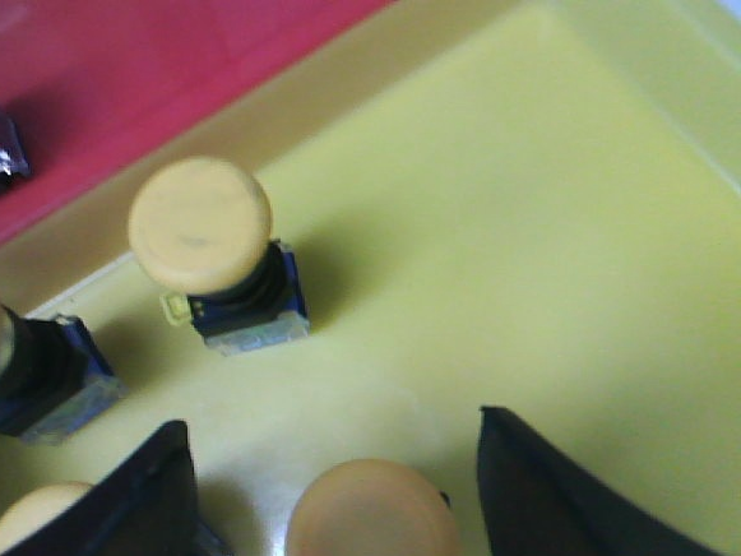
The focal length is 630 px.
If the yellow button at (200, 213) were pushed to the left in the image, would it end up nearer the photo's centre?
No.
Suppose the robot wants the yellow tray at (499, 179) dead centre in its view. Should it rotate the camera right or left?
Right.
